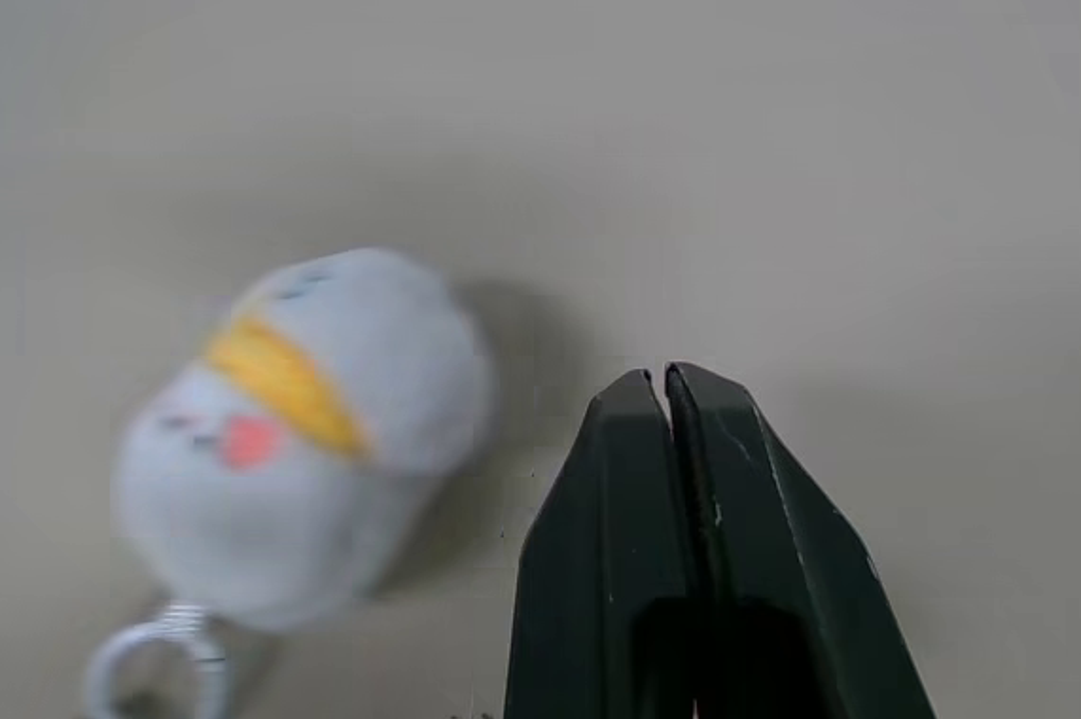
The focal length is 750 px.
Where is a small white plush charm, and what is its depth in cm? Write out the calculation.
Pixel: (301, 430)
Endpoints: (174, 595), (445, 286)
Span in pixels = sqrt((445 - 174)^2 + (595 - 286)^2) = 411 px
Actual span ≈ 7.1 cm
Depth = focal length * actual span / span in pixels = 750 * 7.1 / 411 = 13.0 cm
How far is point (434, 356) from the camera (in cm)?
13.7
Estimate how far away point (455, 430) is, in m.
0.139
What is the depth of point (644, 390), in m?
0.088
